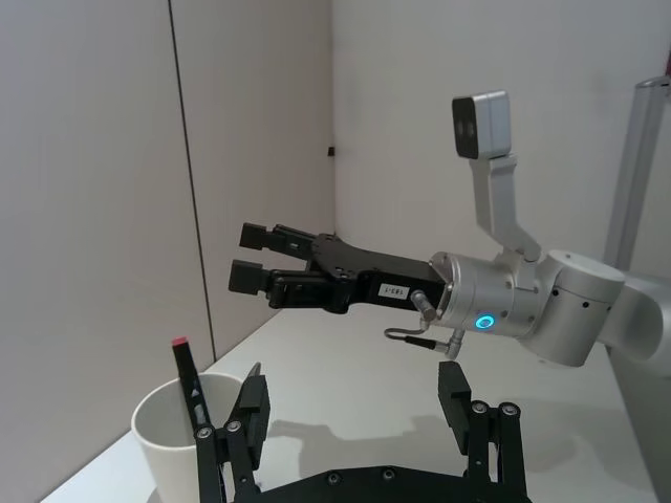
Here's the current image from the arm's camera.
<question>Length of the straight line joining the point at (603, 248) and the point at (139, 135), in millimetres? No need to be exact. Number only.</question>
<answer>726</answer>
<question>Give the depth of the point at (165, 458) relative to the camera. [millimetres] No need to be exact. Number only.</question>
<answer>279</answer>
<question>in the picture how much farther away the point at (603, 248) is than the point at (608, 424)
[millimetres] No need to be exact. Number only.</question>
<answer>248</answer>
<question>The point at (593, 107) nearer to the lens than the point at (139, 135)? Yes or no?</question>
<answer>No.</answer>
